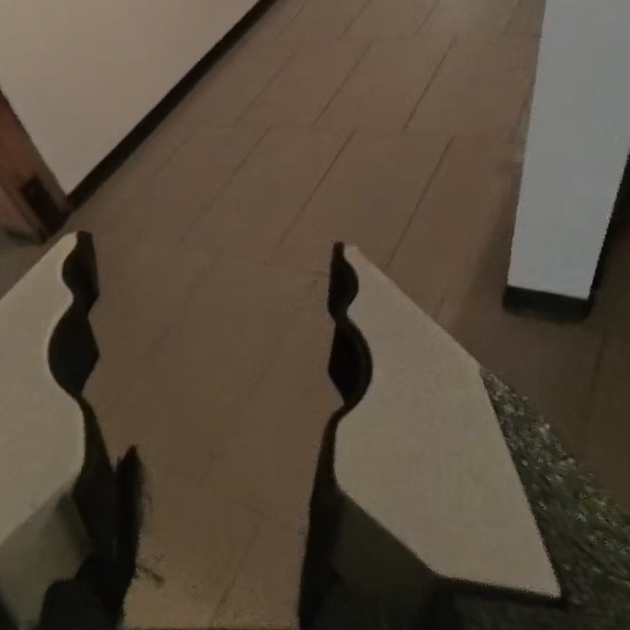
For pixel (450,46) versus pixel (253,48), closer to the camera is pixel (450,46).
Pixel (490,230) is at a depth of 1.46 metres.
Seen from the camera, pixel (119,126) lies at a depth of 1.92 metres.
